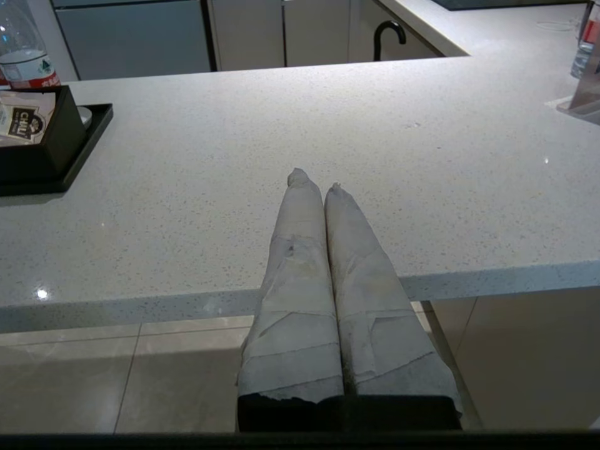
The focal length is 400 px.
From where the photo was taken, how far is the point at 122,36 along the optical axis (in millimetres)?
1878

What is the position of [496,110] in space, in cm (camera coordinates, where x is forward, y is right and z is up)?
(63.3, 30.6, 17.9)

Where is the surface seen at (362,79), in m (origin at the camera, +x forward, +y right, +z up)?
(0.756, 0.117, 0.273)

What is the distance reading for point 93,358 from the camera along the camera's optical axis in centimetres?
131.6

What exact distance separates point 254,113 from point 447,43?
569mm

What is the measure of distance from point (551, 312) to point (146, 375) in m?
1.14

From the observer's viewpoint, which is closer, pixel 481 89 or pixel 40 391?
pixel 481 89

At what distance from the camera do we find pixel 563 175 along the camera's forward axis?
1.609 ft

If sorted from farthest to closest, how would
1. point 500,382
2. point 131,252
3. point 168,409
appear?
point 168,409
point 500,382
point 131,252

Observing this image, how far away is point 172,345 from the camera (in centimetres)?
135.6

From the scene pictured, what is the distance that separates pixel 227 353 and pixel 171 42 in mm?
1477

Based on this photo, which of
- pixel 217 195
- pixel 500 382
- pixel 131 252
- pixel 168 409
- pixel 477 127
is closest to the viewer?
pixel 131 252

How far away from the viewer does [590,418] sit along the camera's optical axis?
72.6cm

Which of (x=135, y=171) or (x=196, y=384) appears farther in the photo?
(x=196, y=384)

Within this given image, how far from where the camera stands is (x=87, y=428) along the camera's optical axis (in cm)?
115.3

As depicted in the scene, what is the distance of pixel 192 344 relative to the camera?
53.76 inches

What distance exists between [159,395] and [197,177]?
98.4 cm

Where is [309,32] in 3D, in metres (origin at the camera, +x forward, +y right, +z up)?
(1.995, 0.044, 0.955)

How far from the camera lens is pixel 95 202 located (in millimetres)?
465

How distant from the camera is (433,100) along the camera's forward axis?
0.67 meters

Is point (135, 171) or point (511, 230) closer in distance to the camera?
point (511, 230)

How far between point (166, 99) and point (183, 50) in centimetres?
143.6
